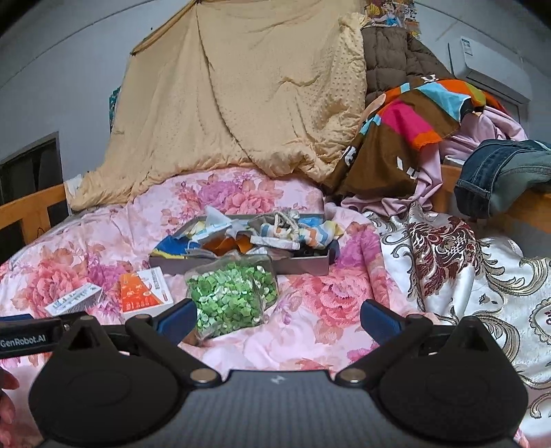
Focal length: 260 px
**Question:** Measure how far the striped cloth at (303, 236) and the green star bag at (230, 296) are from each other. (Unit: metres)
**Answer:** 0.168 m.

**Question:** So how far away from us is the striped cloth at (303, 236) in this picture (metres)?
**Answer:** 0.437 m.

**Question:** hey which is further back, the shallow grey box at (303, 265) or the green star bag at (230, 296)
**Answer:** The shallow grey box.

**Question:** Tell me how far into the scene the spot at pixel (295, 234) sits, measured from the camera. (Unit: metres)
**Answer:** 0.430 m.

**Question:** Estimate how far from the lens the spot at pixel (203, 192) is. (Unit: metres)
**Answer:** 0.783 m.

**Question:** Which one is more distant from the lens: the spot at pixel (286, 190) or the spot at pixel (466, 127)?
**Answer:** The spot at pixel (286, 190).

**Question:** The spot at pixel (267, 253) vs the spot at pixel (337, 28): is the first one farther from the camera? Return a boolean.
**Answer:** False

